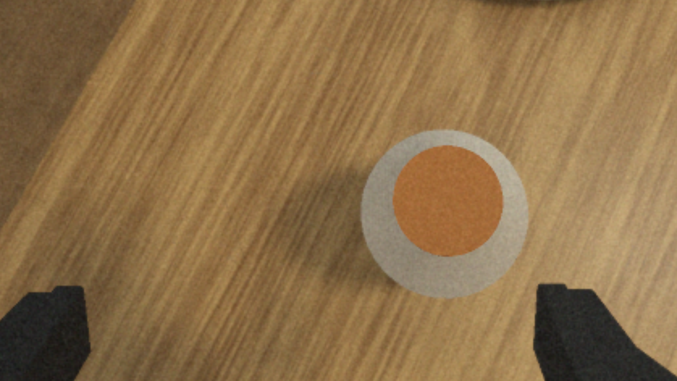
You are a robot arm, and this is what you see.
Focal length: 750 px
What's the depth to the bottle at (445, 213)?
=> Roughly 20.2 centimeters
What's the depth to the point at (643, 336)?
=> Roughly 35.4 centimeters
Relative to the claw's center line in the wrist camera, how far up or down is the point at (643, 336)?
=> 13.2 centimeters down
